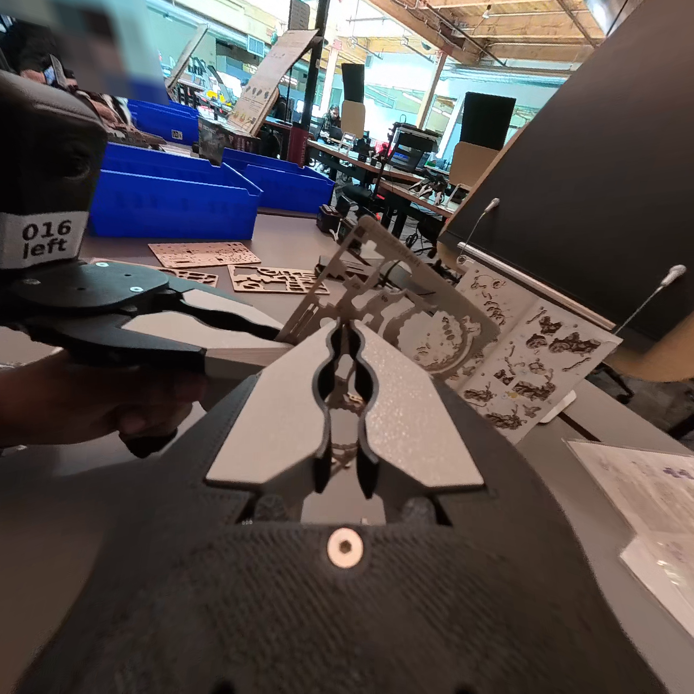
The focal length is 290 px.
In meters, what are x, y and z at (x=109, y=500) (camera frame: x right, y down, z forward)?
(-0.166, 0.107, 0.204)

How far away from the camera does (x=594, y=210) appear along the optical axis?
1.109 ft

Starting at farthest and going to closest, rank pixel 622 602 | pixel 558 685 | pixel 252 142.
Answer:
pixel 252 142 > pixel 622 602 > pixel 558 685

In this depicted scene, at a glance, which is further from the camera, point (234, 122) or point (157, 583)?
point (234, 122)

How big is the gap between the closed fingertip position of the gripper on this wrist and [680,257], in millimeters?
364

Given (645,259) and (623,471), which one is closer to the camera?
(645,259)

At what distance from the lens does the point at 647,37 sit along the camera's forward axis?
1.157 feet

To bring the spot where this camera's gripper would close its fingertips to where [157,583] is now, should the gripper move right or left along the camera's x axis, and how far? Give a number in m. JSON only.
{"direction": "left", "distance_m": 0.030}

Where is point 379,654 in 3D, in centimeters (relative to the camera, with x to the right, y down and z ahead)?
(0.4, 4.1, 3.9)

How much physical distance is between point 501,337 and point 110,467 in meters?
0.41

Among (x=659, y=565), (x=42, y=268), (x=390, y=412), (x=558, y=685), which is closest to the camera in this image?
(x=558, y=685)

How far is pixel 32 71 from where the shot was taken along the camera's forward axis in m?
0.88

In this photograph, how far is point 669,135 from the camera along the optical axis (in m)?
0.31

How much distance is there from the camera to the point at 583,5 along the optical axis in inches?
158.23

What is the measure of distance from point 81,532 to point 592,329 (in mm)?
465

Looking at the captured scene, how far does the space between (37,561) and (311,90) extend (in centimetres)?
182.3

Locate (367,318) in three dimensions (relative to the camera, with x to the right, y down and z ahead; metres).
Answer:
(0.011, -0.015, 0.152)

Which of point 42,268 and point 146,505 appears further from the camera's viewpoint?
point 42,268

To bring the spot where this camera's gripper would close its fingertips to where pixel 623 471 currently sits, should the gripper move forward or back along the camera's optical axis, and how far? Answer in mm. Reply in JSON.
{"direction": "forward", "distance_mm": 212}

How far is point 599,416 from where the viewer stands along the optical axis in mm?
449

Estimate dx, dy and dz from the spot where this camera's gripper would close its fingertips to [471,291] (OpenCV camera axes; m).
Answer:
(0.161, -0.058, 0.225)

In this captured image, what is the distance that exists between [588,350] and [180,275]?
1.764 ft

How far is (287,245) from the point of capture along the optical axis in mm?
672

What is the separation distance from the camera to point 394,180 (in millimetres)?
2458

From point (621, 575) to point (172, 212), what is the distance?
29.43 inches

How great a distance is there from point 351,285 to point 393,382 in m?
0.07

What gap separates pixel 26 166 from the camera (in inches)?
4.73
